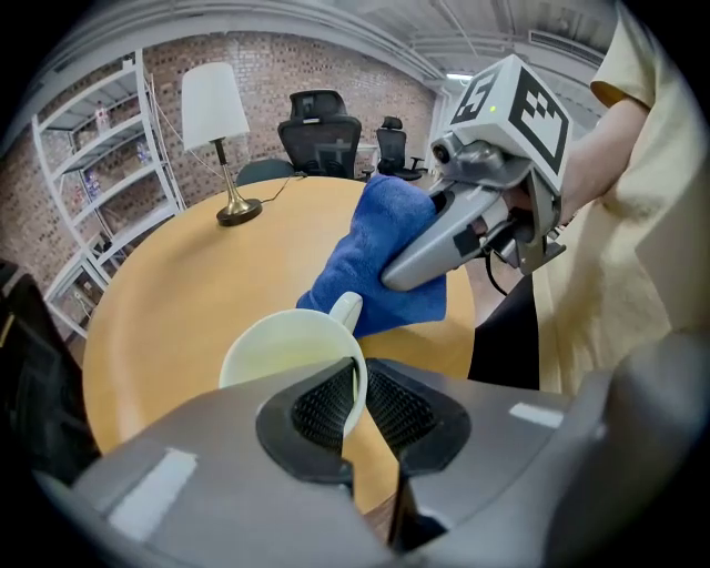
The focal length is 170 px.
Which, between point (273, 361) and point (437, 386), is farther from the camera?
point (273, 361)

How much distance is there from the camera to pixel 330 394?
8.0 cm

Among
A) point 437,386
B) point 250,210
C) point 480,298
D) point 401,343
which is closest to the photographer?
point 437,386

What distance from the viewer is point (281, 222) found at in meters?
0.38

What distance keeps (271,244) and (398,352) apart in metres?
0.30

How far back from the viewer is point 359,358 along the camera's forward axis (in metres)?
0.10

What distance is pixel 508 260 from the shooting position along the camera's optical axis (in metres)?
0.11

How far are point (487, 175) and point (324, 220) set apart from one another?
0.36 meters

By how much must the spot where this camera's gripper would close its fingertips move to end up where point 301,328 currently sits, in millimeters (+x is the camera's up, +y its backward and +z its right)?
(16, -11, -51)

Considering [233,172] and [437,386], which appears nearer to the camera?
[437,386]

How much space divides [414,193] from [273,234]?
321 mm

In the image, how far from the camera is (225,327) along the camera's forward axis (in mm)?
188

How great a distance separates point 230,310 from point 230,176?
0.36 m

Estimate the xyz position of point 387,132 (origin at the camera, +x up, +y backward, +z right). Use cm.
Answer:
(222.1, -204.0, 45.0)

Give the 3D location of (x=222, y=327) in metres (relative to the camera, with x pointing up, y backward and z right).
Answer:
(-0.066, -0.188, -0.184)

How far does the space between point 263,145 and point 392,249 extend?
8.727ft

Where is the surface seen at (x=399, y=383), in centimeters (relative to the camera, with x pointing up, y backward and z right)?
(-5.0, -7.2, 2.0)

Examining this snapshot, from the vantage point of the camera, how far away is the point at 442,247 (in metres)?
0.10

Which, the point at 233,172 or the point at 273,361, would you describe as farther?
the point at 233,172

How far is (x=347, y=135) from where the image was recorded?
0.81m

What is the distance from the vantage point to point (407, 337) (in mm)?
195

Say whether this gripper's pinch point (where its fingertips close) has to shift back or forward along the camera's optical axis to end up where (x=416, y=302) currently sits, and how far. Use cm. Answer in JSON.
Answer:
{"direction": "forward", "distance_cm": 2.9}

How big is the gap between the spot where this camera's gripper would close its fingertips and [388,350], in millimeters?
84

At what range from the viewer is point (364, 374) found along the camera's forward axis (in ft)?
0.32

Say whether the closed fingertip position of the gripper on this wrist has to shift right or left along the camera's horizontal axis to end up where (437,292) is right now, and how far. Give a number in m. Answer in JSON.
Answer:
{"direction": "right", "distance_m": 0.061}

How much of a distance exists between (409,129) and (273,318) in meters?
4.72

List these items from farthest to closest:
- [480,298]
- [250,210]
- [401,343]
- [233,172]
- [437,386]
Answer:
[233,172]
[480,298]
[250,210]
[401,343]
[437,386]
